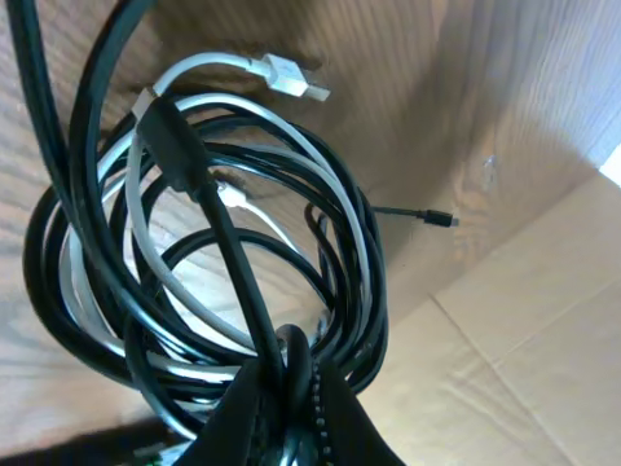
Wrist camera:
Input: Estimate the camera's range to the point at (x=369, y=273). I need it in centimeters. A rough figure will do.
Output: It's 14 cm away.
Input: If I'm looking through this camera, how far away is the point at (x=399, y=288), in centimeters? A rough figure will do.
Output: 63 cm, roughly.
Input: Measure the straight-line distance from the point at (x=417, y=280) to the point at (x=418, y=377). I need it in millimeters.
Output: Around 315 mm.
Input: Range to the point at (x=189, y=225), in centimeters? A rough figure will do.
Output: It's 20 cm away.
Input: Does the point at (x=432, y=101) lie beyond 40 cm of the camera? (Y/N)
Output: N
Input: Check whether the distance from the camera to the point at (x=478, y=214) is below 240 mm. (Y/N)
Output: N
